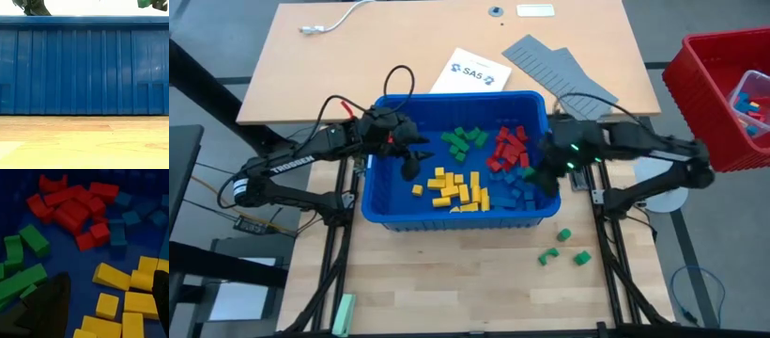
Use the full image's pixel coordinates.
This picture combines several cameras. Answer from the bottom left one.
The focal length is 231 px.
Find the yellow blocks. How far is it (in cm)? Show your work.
Position in the image: (125, 319)
Edges: (122, 336), (143, 336)
Apparent size = 143 − 122 = 21 px
True size ≈ 3.0 cm
Distance from the camera = focal length × true size / apparent size = 231 × 3.0 / 21 = 33.0 cm
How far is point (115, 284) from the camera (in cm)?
38.7
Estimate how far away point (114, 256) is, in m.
0.430
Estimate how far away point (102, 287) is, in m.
0.397
